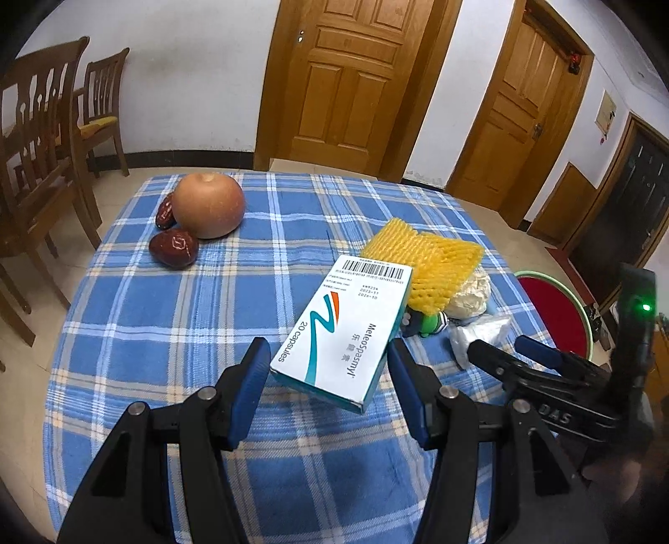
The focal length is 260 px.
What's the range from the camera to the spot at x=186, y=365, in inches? 6.1
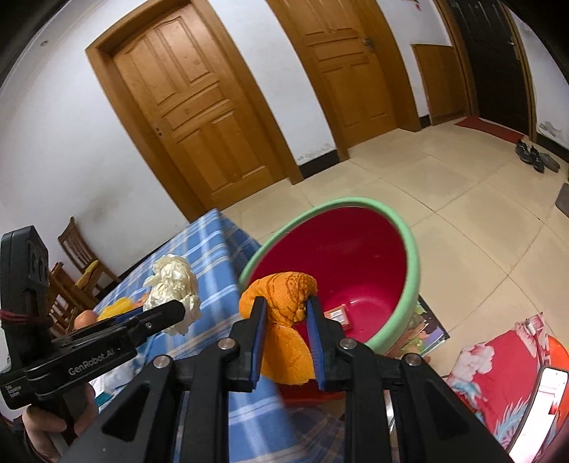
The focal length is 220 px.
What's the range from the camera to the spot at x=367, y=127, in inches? 69.3
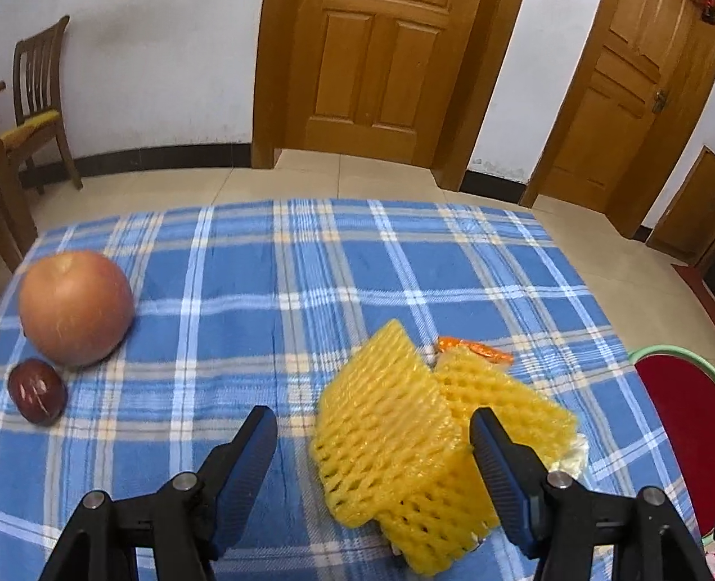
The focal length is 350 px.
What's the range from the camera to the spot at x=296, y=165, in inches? 61.3
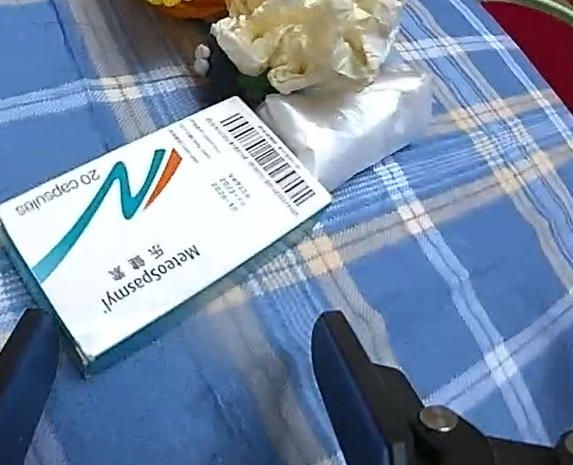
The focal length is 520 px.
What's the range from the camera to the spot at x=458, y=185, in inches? 8.5
